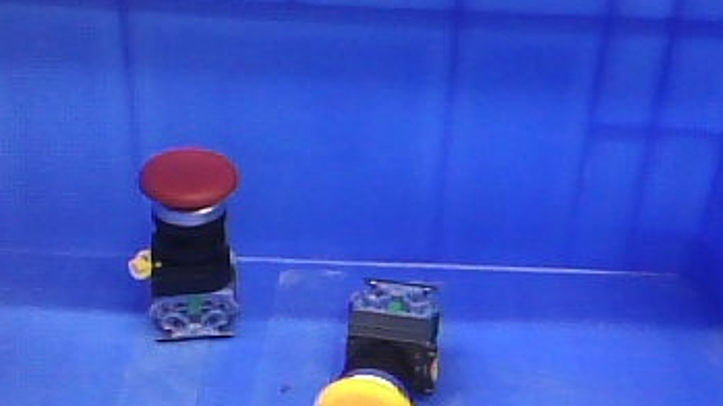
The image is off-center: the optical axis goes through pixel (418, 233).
Report x, y, z in centimetres for the red-capped button, relative to the camera, with axes x right, y down, z forward.
(-9.0, -2.1, 38.8)

